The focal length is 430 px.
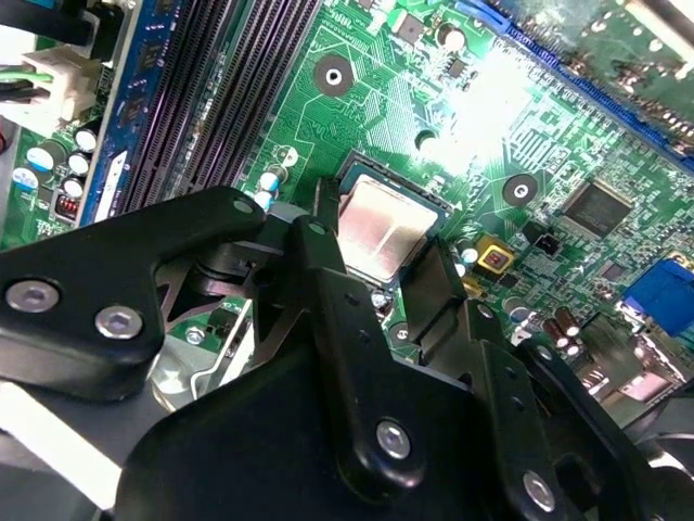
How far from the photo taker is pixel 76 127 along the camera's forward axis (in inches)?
5.29

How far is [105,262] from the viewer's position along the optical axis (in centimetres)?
7.4

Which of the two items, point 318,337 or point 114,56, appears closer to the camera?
point 318,337

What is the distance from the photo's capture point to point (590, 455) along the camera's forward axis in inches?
3.78

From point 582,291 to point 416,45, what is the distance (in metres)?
0.117

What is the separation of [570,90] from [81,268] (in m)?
0.141

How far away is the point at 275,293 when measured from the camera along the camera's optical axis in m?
0.108

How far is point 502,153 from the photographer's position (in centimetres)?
14.3

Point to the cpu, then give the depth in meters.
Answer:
(383,223), 0.149 meters

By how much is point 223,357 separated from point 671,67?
16.0 cm

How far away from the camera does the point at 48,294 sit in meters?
0.063

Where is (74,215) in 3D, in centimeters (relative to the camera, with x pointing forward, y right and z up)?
(14.6, -9.3, 1.5)

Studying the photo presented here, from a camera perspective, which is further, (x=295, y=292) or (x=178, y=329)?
(x=178, y=329)

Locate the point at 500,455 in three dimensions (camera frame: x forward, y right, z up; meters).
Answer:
(0.072, 0.026, -0.033)

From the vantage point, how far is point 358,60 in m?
0.128

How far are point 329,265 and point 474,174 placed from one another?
0.074m

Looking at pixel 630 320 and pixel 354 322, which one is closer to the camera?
pixel 354 322

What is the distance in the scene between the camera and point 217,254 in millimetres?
103
